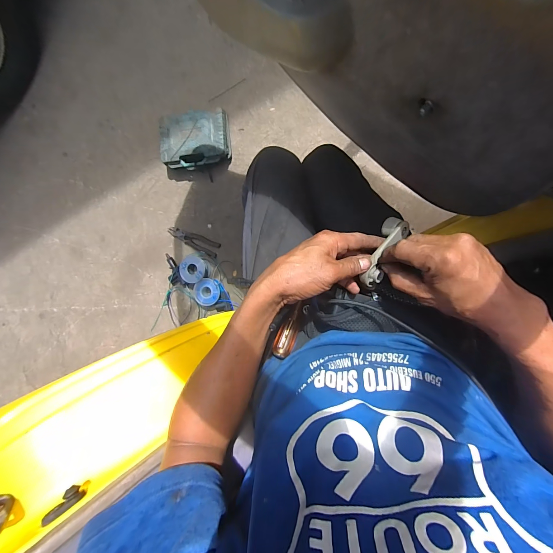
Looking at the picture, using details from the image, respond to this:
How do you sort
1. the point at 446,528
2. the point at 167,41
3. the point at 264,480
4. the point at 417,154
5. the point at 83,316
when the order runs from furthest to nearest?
1. the point at 83,316
2. the point at 167,41
3. the point at 417,154
4. the point at 264,480
5. the point at 446,528

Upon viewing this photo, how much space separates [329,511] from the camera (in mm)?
211

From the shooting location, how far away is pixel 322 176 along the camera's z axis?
0.542 metres

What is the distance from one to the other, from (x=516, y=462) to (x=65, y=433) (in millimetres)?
517

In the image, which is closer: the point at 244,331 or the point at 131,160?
the point at 244,331

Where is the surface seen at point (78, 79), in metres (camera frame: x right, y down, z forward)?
(-0.788, -0.784, 1.131)

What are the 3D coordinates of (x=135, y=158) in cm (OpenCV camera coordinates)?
(-53.1, -44.6, 107.1)

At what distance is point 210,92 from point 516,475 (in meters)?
1.220

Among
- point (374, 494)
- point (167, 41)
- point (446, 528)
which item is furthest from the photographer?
point (167, 41)

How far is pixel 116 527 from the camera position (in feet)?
0.812

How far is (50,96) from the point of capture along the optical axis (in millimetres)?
1141

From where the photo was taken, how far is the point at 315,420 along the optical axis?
0.297 metres

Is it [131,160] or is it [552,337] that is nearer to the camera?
[552,337]

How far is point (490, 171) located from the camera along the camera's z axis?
393 mm

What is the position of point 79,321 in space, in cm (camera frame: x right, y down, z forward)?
(-79.9, 18.3, 115.5)

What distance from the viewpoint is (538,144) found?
30.9 centimetres

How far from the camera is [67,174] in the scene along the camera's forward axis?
1.129 metres

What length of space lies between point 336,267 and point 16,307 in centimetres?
153.3

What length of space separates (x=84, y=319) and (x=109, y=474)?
0.960 metres

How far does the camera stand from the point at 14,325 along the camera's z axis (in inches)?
47.73

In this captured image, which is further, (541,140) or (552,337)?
(541,140)

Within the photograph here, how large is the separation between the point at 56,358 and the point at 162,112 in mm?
1080

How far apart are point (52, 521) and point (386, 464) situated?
0.376 meters
